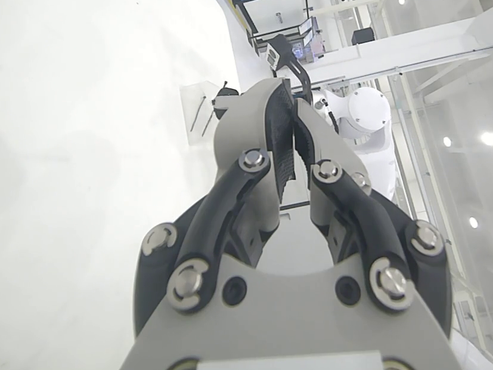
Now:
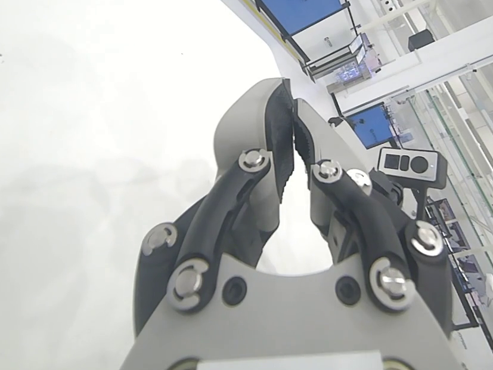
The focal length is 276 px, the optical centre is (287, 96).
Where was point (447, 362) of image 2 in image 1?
on the gripper
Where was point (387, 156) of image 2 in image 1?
hidden
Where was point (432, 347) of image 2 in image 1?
on the gripper
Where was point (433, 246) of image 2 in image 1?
on the gripper
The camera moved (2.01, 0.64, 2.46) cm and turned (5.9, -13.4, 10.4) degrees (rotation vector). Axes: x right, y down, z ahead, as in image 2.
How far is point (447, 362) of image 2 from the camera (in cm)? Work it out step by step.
Same point in image 1: it moves with the camera, so can't triangulate
Depth by eye ≈ 4.8 cm
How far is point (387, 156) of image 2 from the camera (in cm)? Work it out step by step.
Same point in image 1: hidden, so can't triangulate
Depth by eye ≈ 29.9 cm
